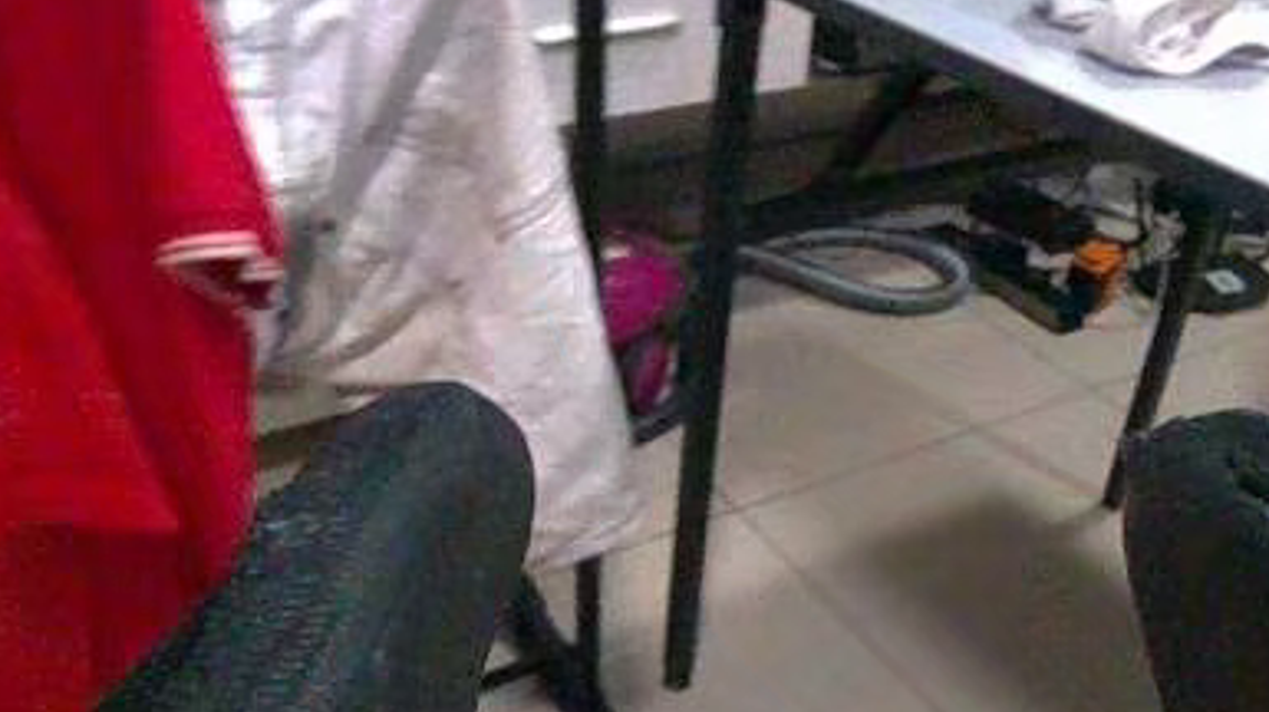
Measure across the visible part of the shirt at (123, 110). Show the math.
Actual span: about 10.4 cm
Opposite edges: (11, 167), (215, 65)
Span in pixels = sqrt((215 - 11)^2 + (167 - 65)^2) = 228 px
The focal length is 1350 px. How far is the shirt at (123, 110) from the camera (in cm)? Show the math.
Distance = focal length * actual span / span in pixels = 1350 * 10.4 / 228 = 61.6 cm
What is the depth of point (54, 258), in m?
0.59
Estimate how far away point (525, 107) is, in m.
0.71
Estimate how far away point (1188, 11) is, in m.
0.64
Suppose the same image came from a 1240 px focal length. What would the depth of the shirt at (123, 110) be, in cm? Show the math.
Distance = focal length * actual span / span in pixels = 1240 * 10.4 / 228 = 56.6 cm
